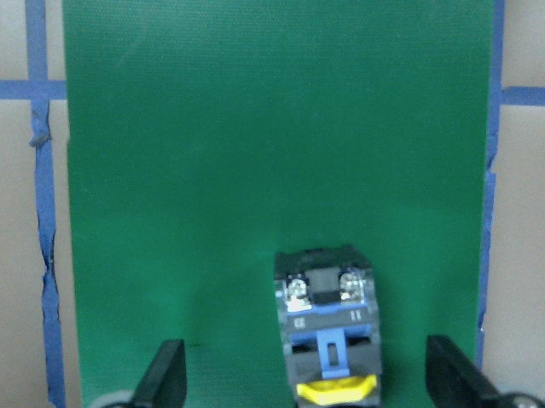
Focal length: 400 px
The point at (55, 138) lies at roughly 8.3 inches from the camera.
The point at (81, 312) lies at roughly 5.7 inches from the camera.
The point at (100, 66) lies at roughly 5.3 inches from the camera.
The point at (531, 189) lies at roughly 8.5 inches from the camera.
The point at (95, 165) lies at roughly 5.5 inches from the camera.
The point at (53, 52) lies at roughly 8.1 inches from the camera.
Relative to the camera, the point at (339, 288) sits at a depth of 5.2 inches.
